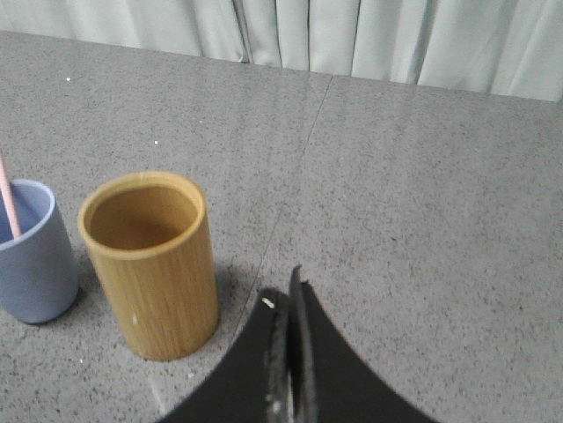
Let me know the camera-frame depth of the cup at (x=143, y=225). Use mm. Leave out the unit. 338
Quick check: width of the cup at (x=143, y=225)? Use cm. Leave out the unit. 7.6
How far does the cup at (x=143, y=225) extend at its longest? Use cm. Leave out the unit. 14.7
